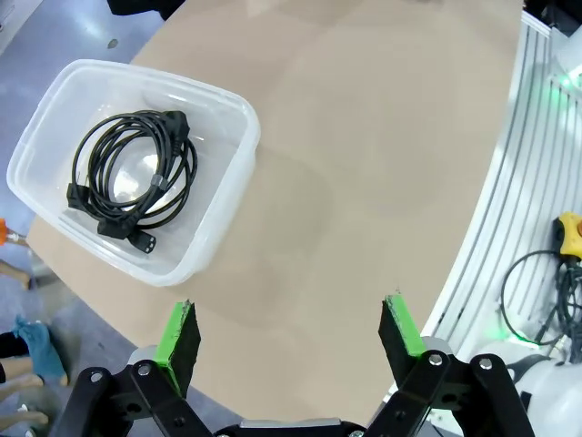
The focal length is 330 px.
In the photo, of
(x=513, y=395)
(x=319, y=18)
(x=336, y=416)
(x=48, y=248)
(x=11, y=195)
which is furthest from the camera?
(x=11, y=195)

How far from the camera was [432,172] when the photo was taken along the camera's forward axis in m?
0.410

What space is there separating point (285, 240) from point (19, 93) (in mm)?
2534

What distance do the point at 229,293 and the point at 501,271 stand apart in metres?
0.478

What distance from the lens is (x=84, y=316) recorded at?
1.295m

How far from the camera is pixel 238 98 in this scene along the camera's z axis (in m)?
0.318

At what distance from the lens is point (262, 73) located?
0.458m

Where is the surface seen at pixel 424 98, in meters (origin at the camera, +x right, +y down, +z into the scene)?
(0.197, -0.184, 0.433)

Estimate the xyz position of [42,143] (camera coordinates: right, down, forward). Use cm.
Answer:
(-36.3, -11.9, 37.6)

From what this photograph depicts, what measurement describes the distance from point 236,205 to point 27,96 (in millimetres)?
2327

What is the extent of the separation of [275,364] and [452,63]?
517 mm

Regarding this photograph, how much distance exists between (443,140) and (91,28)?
2394mm

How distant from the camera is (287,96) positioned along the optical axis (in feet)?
1.464

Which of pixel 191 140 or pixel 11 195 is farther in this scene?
pixel 11 195

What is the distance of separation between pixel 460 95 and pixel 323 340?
407 millimetres

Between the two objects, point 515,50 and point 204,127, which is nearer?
point 204,127

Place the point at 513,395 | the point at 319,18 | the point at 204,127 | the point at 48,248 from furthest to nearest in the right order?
the point at 319,18 > the point at 48,248 > the point at 204,127 > the point at 513,395

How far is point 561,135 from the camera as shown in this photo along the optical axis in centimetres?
55.6

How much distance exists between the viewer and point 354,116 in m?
0.433

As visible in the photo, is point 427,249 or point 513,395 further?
point 427,249

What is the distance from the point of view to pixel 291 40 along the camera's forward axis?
1.535 ft

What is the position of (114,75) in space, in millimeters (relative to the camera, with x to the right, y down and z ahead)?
(-230, -195, 358)

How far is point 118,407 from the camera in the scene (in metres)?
0.085
